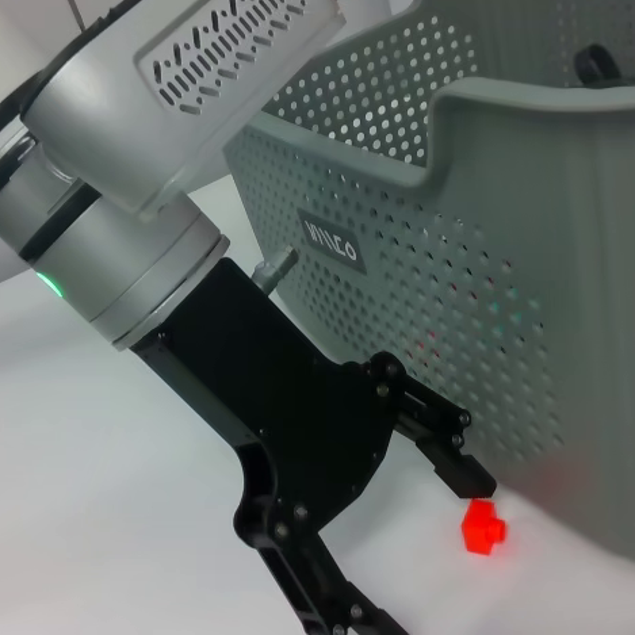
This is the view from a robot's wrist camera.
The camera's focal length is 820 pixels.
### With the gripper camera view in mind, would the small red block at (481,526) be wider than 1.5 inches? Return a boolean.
false

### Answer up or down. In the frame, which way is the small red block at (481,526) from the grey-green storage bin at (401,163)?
down

